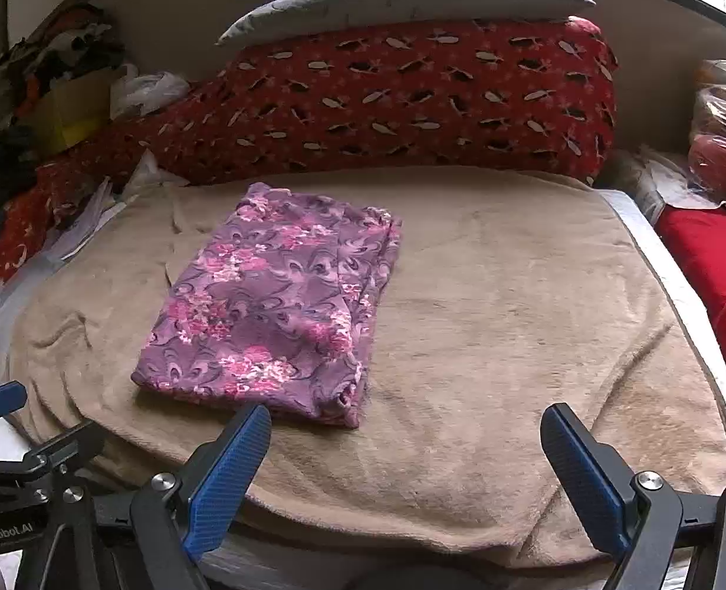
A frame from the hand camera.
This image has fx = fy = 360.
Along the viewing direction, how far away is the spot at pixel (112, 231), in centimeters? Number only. 61.7
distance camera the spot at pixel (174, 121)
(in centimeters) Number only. 72.1
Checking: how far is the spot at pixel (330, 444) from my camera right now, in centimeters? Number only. 25.5
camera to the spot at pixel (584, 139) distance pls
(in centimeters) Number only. 54.0
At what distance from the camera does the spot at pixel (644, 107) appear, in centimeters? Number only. 62.6
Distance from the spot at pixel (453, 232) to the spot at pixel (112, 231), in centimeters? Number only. 66.4
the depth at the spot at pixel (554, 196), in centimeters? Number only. 47.7
